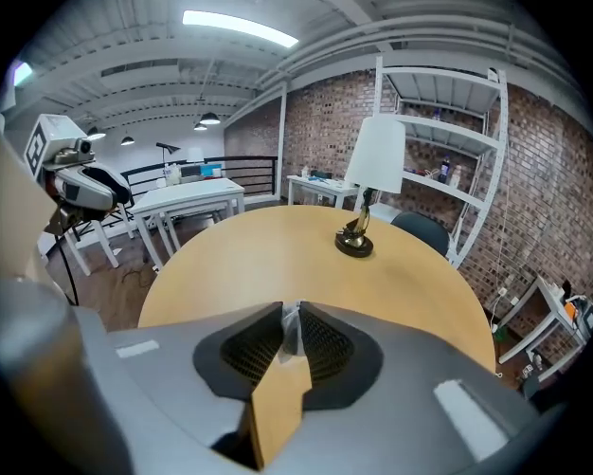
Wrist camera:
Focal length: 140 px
Of point column 305, row 108 and point column 404, row 133, which lies nearer to the camera? Answer in a sentence.
Comparing point column 305, row 108 with point column 404, row 133, the nearer to the camera is point column 404, row 133.

Tell me the distance between point column 305, row 108 and point column 258, row 278. Round it. Answer in a sentence.
The 3D distance between point column 305, row 108 and point column 258, row 278 comes to 295 cm.

How far into the scene is point column 258, row 278, counting from the camera? Round it. Answer in a sentence.
Relative to the camera, point column 258, row 278 sits at a depth of 32 cm.

In this image, which is closer: point column 302, row 155 or point column 396, row 221? Answer in a sentence.
Of point column 302, row 155 and point column 396, row 221, the lower depth value goes to point column 396, row 221.

Looking at this photo, is point column 188, row 246 or point column 341, row 168 farther from where the picture was taken? Answer in a sentence.
Between point column 188, row 246 and point column 341, row 168, the more distant from the lens is point column 341, row 168.

Any idea how far point column 341, row 168 is from point column 396, row 221? Round it. Answer in a sentence.
The 3D distance between point column 341, row 168 and point column 396, row 221 comes to 137 cm.

